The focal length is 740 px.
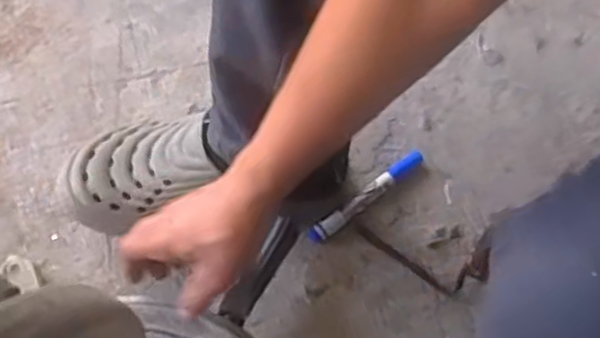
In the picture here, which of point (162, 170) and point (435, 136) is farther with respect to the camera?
point (435, 136)

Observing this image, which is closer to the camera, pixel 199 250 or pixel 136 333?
pixel 136 333

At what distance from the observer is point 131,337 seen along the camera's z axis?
0.341m

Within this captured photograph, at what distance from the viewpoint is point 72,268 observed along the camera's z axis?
2.418ft

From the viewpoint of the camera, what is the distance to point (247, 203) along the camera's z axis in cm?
53.5

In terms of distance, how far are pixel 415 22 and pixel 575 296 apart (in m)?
0.178

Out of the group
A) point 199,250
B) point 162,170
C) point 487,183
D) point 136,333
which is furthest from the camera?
point 487,183

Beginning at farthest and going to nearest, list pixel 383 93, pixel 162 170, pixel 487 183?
1. pixel 487 183
2. pixel 162 170
3. pixel 383 93

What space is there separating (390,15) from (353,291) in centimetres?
36.4

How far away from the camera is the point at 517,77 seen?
32.35 inches

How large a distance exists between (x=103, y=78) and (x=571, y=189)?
57.7 cm

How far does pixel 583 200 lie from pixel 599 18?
1.784ft

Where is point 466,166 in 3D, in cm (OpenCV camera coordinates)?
(17.5, -0.3, 78.1)

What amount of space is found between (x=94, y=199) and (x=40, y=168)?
13.1cm

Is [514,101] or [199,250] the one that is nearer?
[199,250]

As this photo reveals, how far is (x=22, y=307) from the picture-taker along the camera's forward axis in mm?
292

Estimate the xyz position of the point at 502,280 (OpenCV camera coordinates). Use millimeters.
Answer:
(98, 54, 362)

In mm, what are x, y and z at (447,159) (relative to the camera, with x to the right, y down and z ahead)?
(155, -10, 784)

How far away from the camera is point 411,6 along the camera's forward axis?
41.9cm

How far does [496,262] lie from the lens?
0.374 meters

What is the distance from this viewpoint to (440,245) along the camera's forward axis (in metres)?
0.741

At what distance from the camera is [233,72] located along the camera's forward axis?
0.578m

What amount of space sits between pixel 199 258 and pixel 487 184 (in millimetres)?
345
